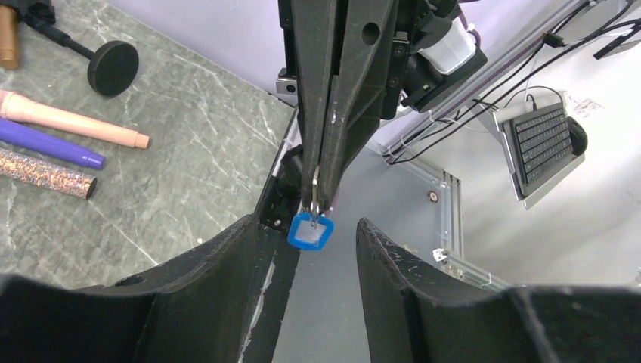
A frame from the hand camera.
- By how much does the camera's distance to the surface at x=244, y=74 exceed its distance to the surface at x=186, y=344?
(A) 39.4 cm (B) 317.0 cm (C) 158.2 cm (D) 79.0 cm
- D
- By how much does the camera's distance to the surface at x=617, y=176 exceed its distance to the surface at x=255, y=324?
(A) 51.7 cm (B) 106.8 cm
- A
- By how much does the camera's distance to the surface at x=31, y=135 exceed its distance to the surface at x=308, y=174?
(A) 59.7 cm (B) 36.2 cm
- B
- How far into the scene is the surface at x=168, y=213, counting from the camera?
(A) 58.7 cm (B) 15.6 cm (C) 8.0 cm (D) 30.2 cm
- A
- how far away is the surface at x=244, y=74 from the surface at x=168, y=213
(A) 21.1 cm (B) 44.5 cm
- B
